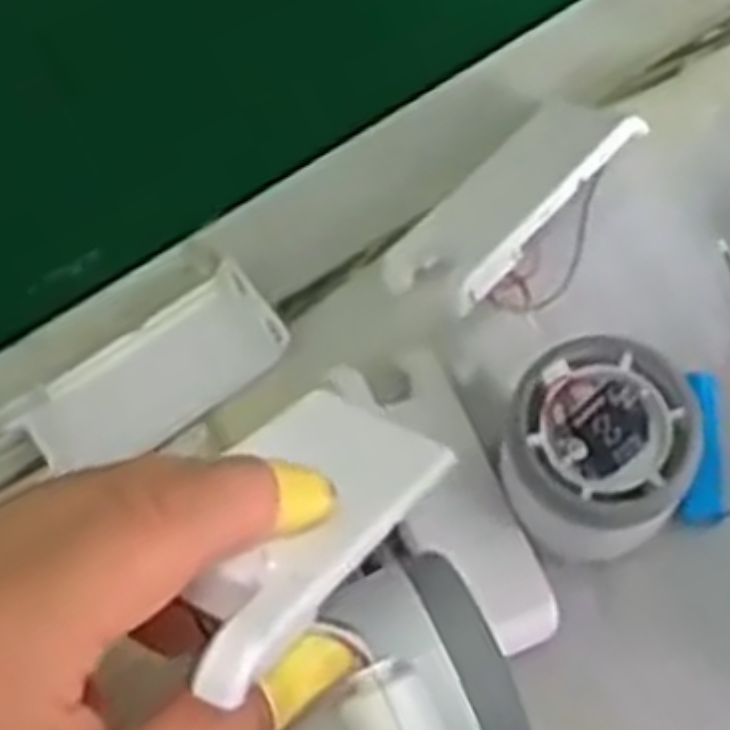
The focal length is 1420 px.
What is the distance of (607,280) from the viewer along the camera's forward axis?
490 mm

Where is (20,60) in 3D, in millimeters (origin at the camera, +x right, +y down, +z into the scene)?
(-155, -138, 651)

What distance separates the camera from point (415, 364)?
46.8cm

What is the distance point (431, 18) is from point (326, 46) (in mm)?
53

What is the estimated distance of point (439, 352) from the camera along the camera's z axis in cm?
46.8

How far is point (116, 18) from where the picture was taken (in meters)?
0.661

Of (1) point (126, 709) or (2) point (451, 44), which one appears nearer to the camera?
(1) point (126, 709)

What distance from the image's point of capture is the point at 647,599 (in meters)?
0.452

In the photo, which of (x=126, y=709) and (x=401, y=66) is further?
(x=401, y=66)

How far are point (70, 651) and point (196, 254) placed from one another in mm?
270

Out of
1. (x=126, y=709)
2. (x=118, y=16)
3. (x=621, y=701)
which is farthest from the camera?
(x=118, y=16)

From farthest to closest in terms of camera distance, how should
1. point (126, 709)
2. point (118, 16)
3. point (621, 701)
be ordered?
point (118, 16) > point (621, 701) > point (126, 709)

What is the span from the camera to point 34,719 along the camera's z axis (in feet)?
0.796

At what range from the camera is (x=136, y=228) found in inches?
26.86

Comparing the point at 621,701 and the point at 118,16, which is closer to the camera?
the point at 621,701

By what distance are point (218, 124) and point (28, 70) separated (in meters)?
0.090

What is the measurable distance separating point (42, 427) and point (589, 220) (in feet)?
0.645

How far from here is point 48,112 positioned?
2.162 ft

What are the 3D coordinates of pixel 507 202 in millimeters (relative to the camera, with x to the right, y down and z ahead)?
(50, -57, 489)

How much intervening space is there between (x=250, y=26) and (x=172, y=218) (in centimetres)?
9.9

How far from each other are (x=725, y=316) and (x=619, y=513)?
99mm

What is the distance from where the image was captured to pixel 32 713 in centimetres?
24.3

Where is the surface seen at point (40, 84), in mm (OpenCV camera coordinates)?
(-147, -128, 656)
